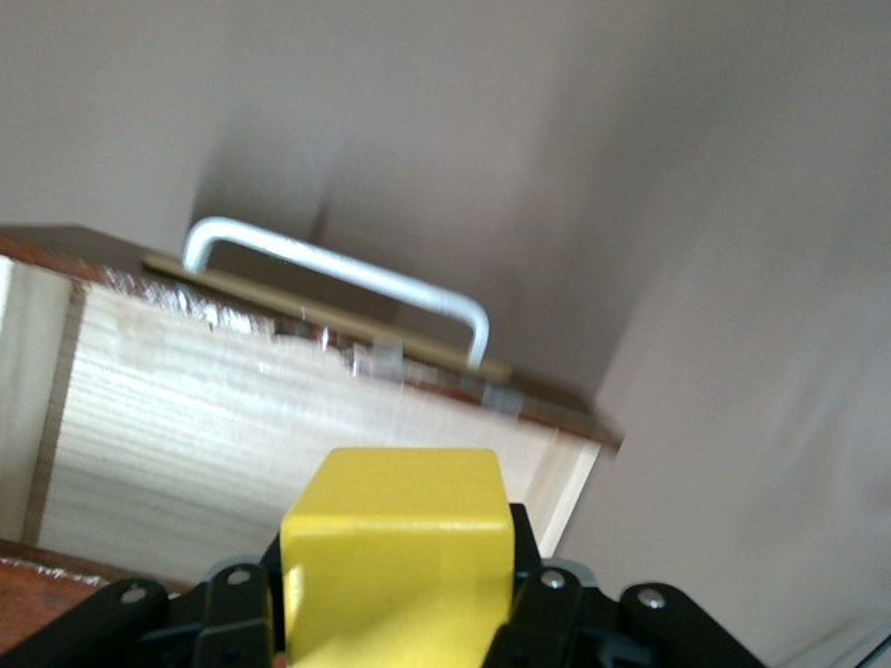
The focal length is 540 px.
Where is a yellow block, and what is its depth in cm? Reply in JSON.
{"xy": [397, 536], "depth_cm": 11.2}
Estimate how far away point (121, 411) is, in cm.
34.7
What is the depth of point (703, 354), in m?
0.46
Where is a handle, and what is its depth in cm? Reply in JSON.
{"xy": [387, 281], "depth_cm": 29.5}
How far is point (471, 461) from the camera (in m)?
0.14
